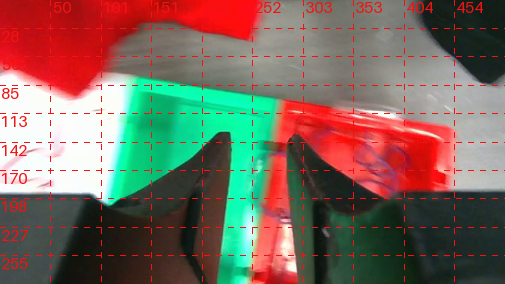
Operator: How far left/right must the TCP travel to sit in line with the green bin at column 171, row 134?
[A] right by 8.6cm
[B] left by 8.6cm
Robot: [B] left by 8.6cm
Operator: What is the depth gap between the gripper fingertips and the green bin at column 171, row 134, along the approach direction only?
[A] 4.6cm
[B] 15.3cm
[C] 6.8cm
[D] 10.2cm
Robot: [D] 10.2cm
